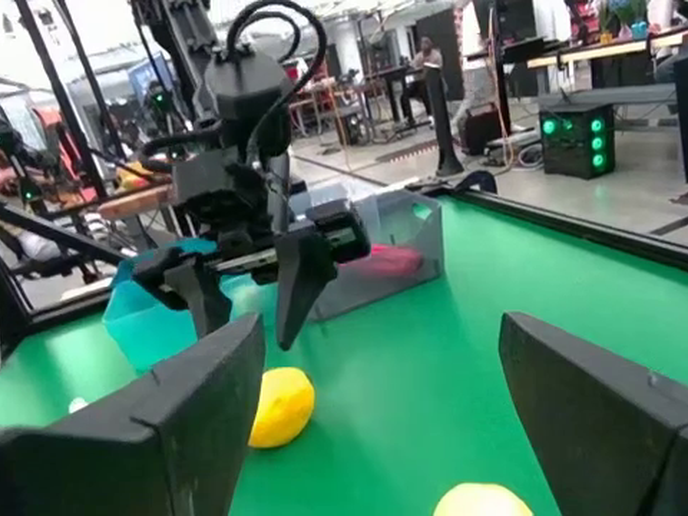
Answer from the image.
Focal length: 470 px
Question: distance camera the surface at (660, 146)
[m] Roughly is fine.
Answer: 3.16

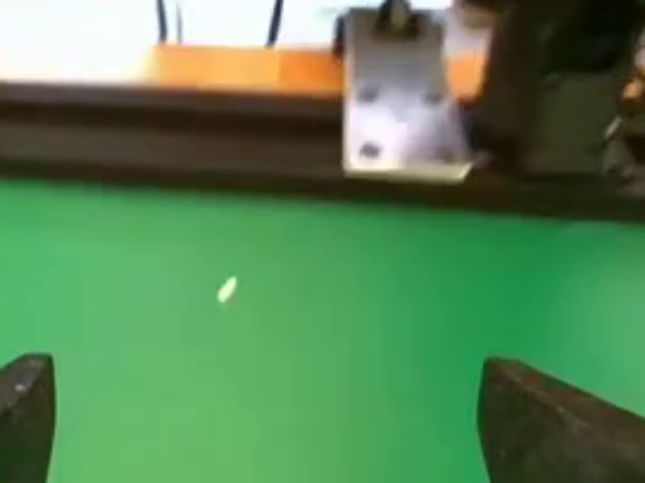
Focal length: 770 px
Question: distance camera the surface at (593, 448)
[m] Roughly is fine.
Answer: 0.09

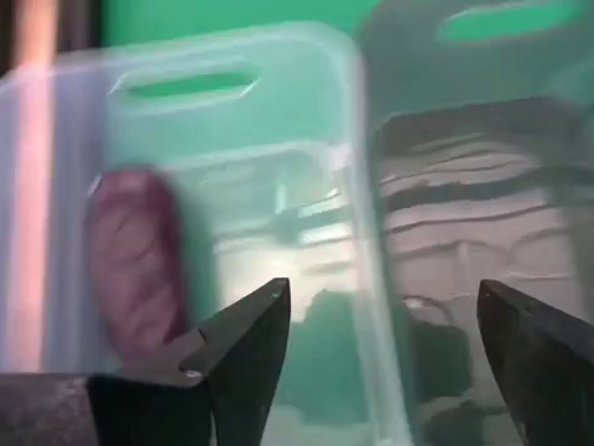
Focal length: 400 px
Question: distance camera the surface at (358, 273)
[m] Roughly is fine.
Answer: 0.21

